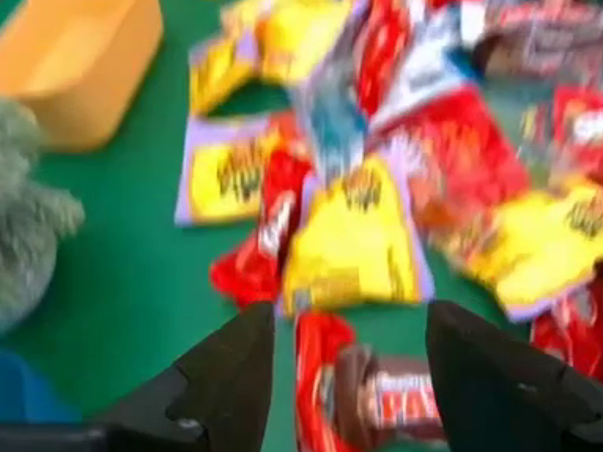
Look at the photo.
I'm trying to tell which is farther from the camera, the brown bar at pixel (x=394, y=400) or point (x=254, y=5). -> point (x=254, y=5)
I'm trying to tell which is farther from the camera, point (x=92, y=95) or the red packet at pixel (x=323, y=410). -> point (x=92, y=95)
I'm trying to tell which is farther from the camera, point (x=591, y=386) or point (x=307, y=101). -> point (x=307, y=101)
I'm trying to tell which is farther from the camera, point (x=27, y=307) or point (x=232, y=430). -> point (x=27, y=307)
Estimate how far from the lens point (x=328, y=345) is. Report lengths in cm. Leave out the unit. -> 23.1
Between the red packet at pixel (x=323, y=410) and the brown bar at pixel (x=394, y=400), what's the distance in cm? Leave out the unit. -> 3.0
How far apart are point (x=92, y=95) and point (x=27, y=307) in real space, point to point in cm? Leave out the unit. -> 13.8
